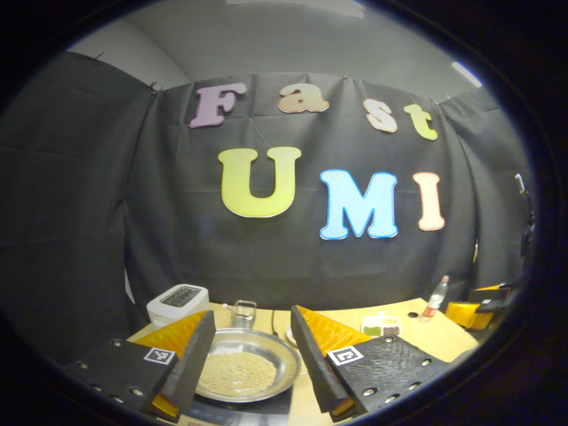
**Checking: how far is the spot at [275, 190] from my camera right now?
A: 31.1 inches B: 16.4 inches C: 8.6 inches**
A

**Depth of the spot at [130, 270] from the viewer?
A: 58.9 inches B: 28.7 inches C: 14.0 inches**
B

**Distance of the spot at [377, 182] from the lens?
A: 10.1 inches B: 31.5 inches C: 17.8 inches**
B

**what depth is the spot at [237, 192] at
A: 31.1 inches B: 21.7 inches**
A

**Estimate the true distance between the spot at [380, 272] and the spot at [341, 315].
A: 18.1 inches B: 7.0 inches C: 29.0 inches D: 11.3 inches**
D

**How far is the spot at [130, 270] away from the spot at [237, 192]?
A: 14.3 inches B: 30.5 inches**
B

